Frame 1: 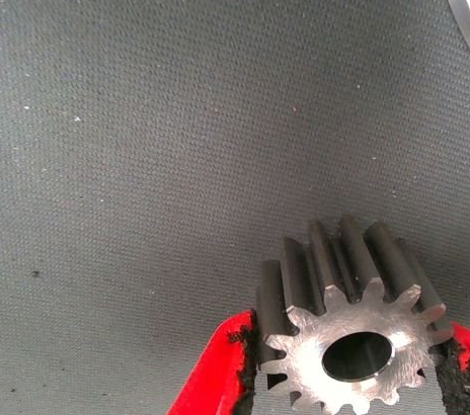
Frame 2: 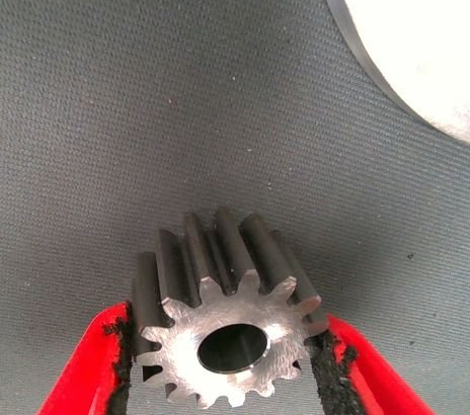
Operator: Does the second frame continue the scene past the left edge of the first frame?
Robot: No.
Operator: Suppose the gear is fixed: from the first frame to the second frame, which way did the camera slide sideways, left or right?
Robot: Right.
